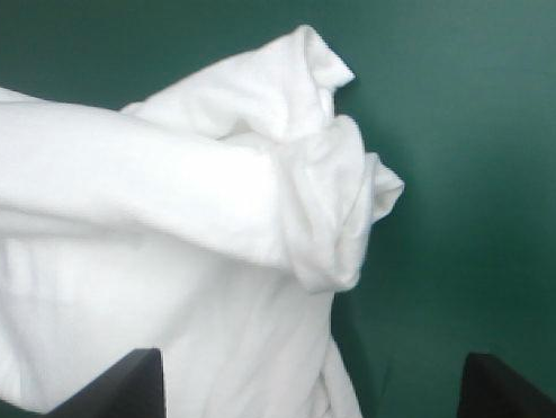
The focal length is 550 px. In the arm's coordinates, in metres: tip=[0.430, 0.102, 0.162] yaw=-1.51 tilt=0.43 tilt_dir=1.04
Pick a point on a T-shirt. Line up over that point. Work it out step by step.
T-shirt: pixel (172, 225)
Where the gripper would land: (392, 309)
Offset right in the picture ≈ -0.060 m
Offset up in the picture ≈ 0.031 m
Picture right, in the arm's axes = (cos(yaw), sin(yaw)) = (cos(-1.51), sin(-1.51)) = (0.061, -0.998)
Picture up, in the arm's axes = (-sin(yaw), cos(yaw)) = (0.998, 0.061)
Move = offset right × picture right + offset up × picture up = -0.060 × (0.061, -0.998) + 0.031 × (0.998, 0.061) = (0.027, 0.062) m
Target = tip + move = (0.430, 0.102) + (0.027, 0.062) = (0.457, 0.164) m
Distance to move = √(0.027² + 0.062²) = 0.068 m
Lined up already (within 0.02 m)? 0.068 ≥ 0.02, so no
